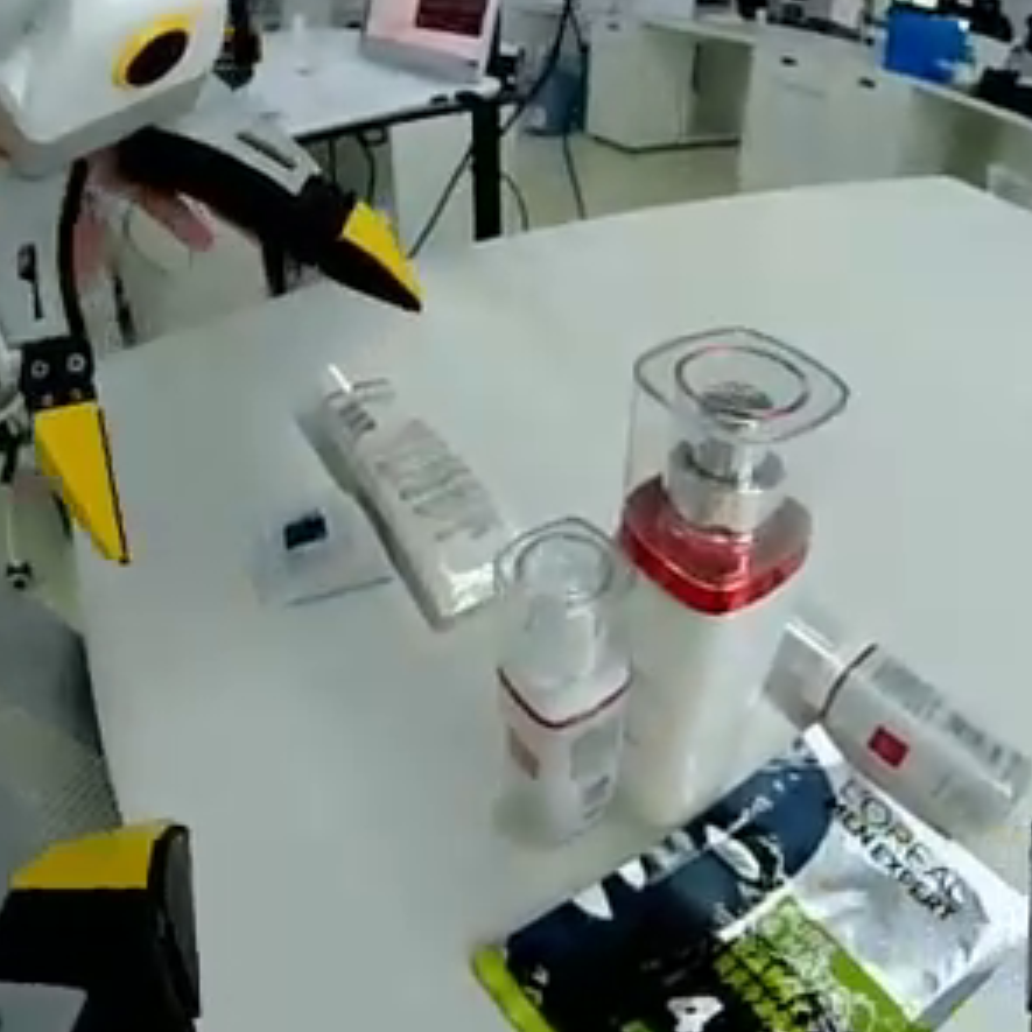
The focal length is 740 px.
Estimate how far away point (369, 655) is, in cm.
28.8
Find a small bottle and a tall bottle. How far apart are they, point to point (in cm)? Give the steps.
Small bottle: at (564, 669), depth ≈ 17.3 cm
Tall bottle: at (729, 407), depth ≈ 14.1 cm
Gap in the image plane ≈ 6.7 cm
Depth gap = 17.3 - 14.1 = 3.2 cm
Straight-line distance = √(gap in the image plane² + depth gap²) = √(6.7² + 3.2²) = 7.4 cm
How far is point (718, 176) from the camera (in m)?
3.100
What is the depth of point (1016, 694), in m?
0.284
